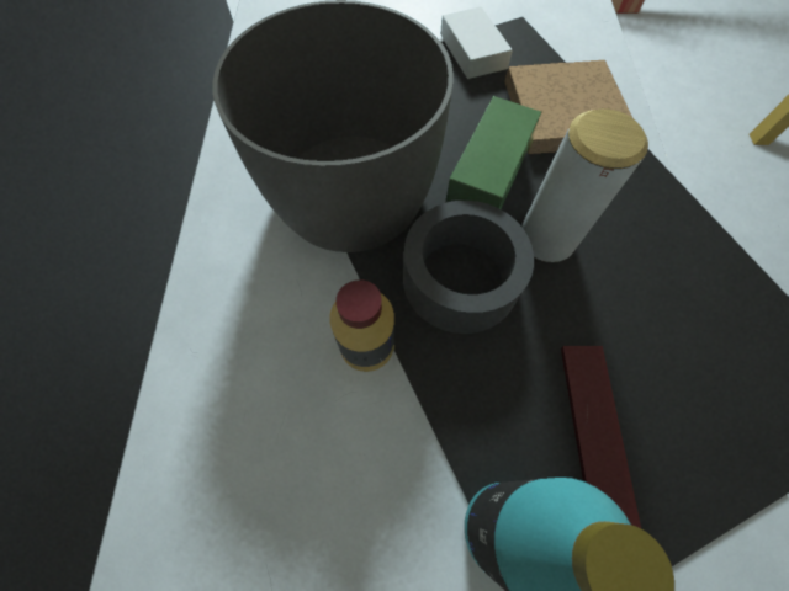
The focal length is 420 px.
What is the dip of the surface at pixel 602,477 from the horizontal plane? 0°.
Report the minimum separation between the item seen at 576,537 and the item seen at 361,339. 5in.
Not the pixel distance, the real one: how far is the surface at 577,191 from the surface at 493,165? 4in.
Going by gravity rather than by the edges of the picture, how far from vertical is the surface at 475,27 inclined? 90°.
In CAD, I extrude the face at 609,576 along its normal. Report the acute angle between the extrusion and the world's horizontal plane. 90°.
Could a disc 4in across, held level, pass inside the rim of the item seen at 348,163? Yep.
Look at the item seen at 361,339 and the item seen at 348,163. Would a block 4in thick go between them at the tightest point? Nope.
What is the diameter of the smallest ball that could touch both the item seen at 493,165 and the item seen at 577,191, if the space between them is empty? 1in.
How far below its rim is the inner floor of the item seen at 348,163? 5in.
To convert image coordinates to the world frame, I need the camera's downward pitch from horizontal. 65°.
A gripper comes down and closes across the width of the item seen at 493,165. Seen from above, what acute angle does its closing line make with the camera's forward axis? 65°.
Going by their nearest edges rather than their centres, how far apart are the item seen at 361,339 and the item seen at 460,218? 1in.
